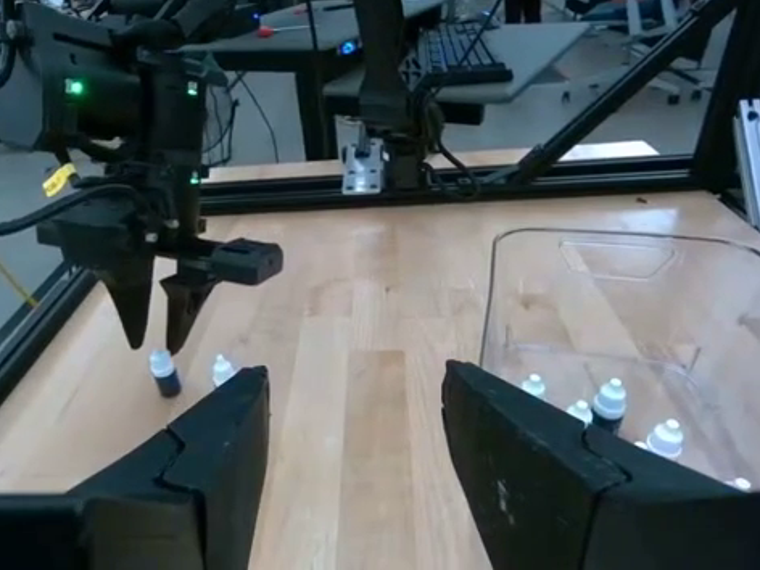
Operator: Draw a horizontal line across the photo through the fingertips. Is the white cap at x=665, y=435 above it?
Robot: no
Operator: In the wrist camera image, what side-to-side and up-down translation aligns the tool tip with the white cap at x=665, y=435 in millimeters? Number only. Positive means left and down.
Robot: [-202, +130]
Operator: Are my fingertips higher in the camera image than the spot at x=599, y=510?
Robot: yes
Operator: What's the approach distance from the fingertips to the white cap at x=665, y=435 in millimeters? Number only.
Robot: 159
